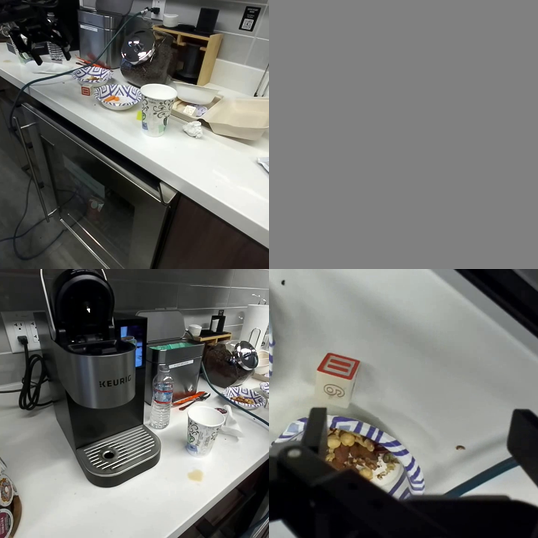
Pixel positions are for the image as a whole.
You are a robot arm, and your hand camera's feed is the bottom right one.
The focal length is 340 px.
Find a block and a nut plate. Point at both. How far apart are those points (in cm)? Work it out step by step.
Block: pixel (336, 382), depth ≈ 26.8 cm
Nut plate: pixel (399, 454), depth ≈ 28.6 cm
Gap across the image ≈ 8.0 cm
Depth gap = 28.6 - 26.8 = 1.8 cm
Straight-line distance = sqrt(gap across the image^2 + depth gap^2) = sqrt(8.0^2 + 1.8^2) = 8.2 cm
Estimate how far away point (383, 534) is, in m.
0.074
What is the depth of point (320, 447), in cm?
12.8
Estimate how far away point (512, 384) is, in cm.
26.2
